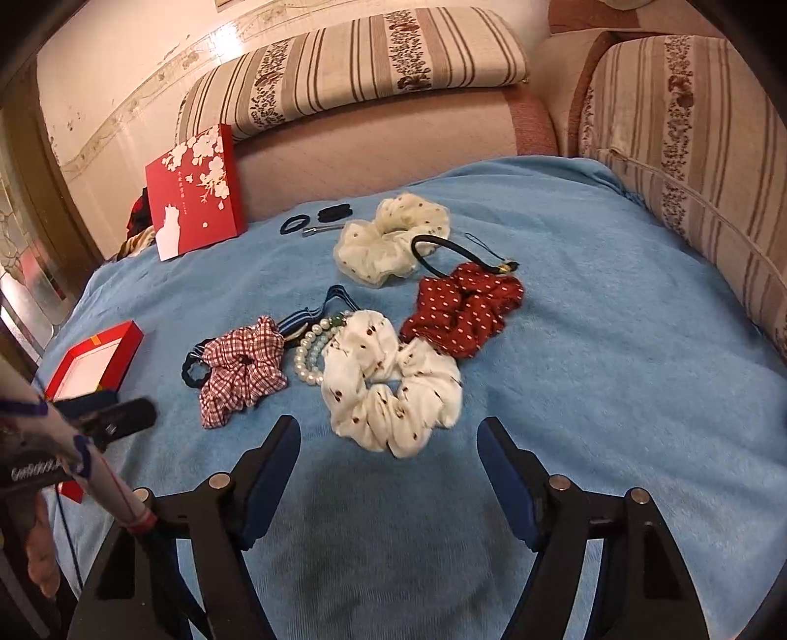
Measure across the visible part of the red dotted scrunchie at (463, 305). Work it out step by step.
Physical size ≈ 6.6 cm
Opposite edges: (418, 288), (506, 318)
Apparent size = sqrt((506 - 418)^2 + (318 - 288)^2) = 93 px
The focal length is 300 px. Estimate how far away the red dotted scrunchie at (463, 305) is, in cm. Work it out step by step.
Distance from the camera = focal length * physical size / apparent size = 300 * 6.6 / 93 = 21.3 cm
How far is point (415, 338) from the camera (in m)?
0.193
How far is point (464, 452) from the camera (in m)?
0.159
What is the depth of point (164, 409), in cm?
22.8
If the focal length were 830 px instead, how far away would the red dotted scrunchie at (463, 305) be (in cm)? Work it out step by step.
Distance from the camera = focal length * physical size / apparent size = 830 * 6.6 / 93 = 58.9 cm
